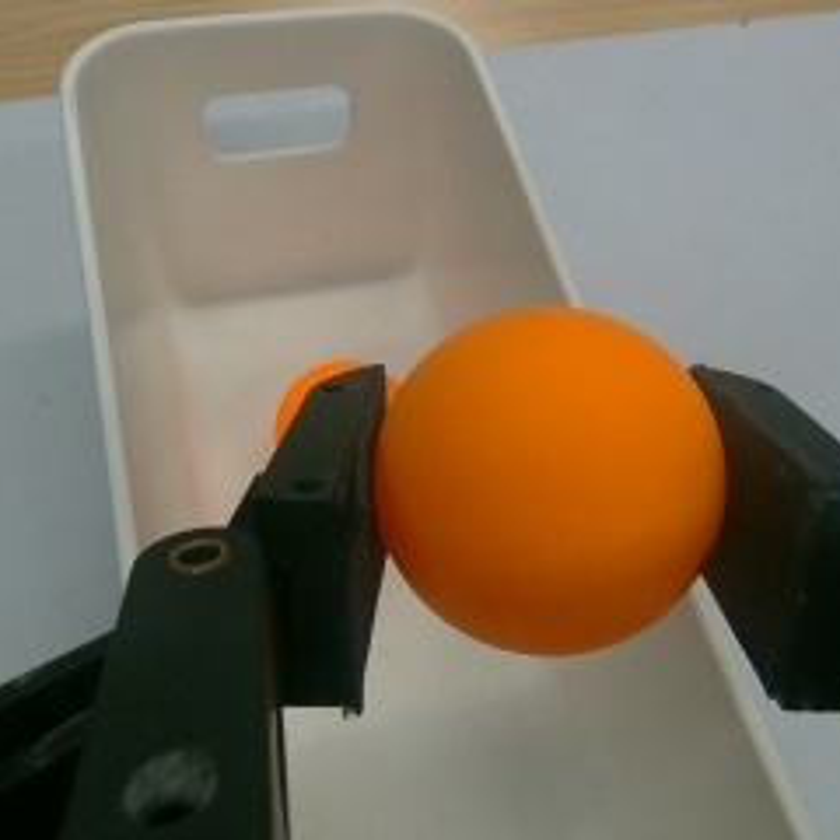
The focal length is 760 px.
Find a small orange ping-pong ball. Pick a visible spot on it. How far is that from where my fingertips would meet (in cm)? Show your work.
Where the fingertips would meet: pixel (526, 433), depth ≈ 11.2 cm
Small orange ping-pong ball: pixel (547, 446), depth ≈ 8.1 cm
Forward = object depth - fingertip depth = 8.1 - 11.2 = -3.1 cm
Right of the fingertips ≈ 0.0 cm
Down from the fingertips ≈ 0.1 cm
Straight-line distance = √(forward² + right² + down²) = √((-3.1)² + 0.0² + 0.1²) = 3.1 cm
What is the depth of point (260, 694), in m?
0.056
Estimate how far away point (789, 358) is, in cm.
28.1
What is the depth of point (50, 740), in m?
0.066
